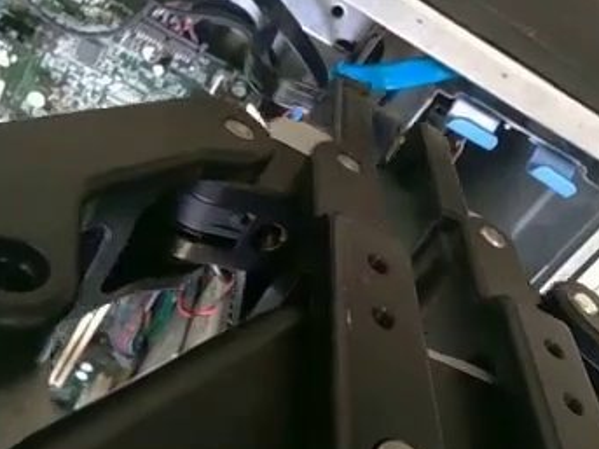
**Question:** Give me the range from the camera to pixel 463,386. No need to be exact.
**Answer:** approximately 9 cm

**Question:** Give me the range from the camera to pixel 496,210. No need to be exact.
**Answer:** approximately 28 cm

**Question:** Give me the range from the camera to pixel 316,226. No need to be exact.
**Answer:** approximately 11 cm

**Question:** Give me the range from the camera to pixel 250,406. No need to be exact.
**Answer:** approximately 8 cm

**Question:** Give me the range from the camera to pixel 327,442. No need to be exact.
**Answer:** approximately 7 cm

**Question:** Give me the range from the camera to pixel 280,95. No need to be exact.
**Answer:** approximately 32 cm

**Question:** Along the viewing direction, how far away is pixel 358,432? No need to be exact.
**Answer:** approximately 7 cm

